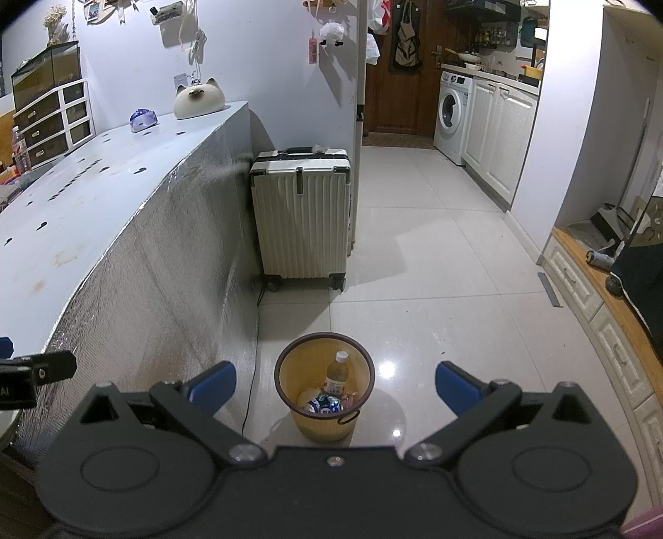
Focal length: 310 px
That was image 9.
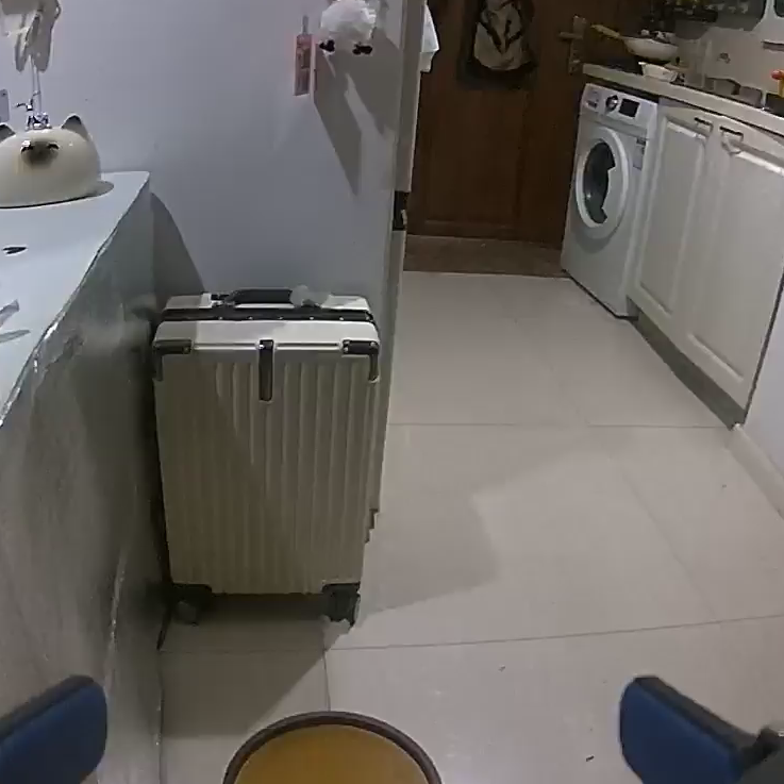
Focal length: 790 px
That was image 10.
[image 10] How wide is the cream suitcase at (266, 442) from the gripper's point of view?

about 14.1 in

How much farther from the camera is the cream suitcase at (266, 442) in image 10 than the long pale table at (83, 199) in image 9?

32.9 in

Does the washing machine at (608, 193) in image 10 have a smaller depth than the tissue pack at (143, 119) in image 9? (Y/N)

N

